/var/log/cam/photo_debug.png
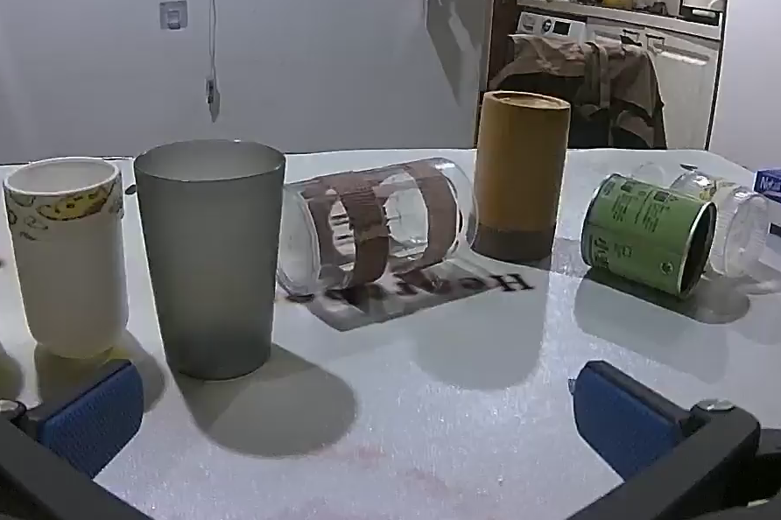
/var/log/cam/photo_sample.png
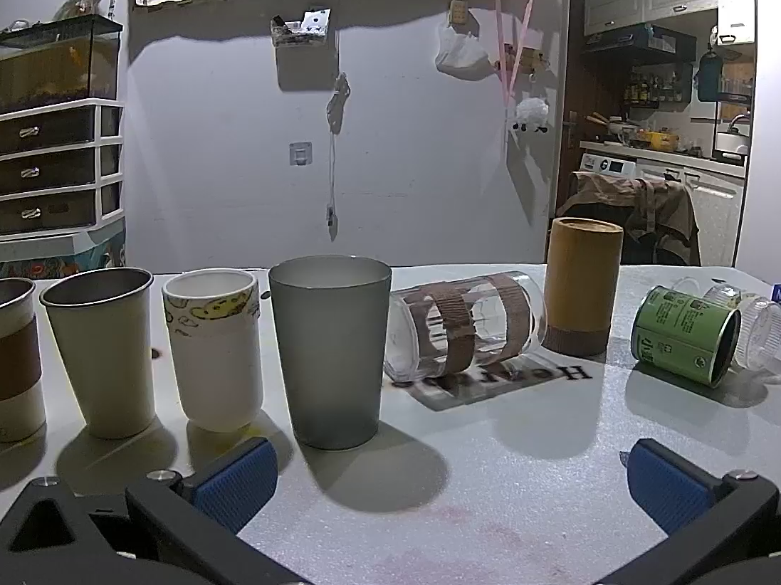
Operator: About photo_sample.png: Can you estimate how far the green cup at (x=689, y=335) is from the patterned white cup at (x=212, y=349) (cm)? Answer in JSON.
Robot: {"result_cm": 36.7}
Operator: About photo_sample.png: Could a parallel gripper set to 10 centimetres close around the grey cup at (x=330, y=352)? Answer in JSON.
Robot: {"result": true}
